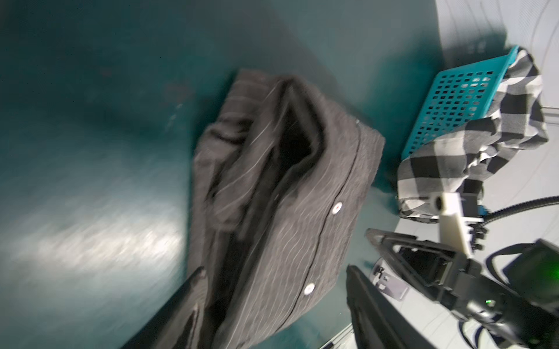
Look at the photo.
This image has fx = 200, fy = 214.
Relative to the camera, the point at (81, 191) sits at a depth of 10.8 cm.
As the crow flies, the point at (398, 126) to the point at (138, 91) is 39.7 cm.
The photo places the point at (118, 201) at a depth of 12.0 cm.
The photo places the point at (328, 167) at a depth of 12.4 cm.
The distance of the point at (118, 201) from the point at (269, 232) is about 9.6 cm.
